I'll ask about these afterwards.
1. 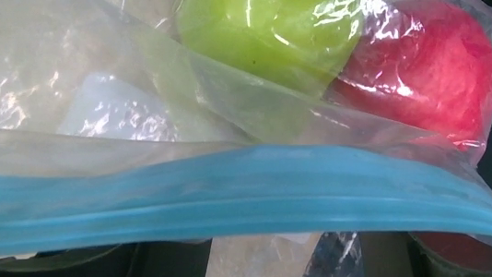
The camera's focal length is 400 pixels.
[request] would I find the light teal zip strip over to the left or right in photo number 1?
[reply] left
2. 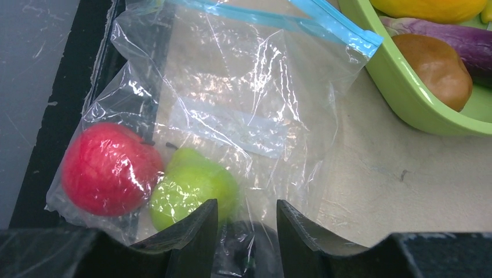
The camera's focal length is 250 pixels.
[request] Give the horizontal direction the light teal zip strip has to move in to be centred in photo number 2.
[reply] left
